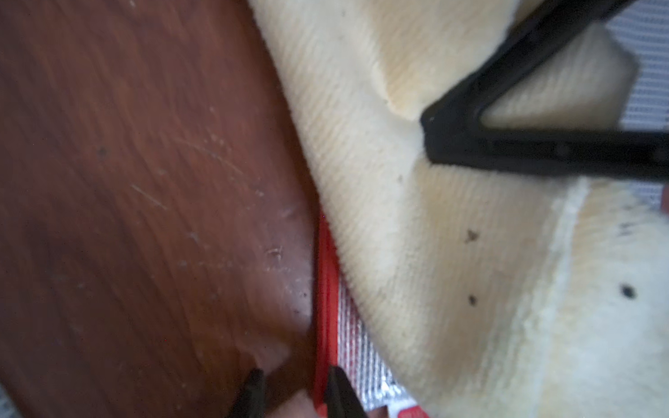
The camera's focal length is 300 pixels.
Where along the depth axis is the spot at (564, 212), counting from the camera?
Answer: 3.1 inches
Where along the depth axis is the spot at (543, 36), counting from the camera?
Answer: 3.0 inches
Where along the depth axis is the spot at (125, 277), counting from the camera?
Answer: 3.0 inches
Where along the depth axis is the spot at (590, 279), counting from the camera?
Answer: 3.2 inches
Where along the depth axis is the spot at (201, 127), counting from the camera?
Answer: 3.1 inches
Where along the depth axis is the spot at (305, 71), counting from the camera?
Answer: 3.0 inches
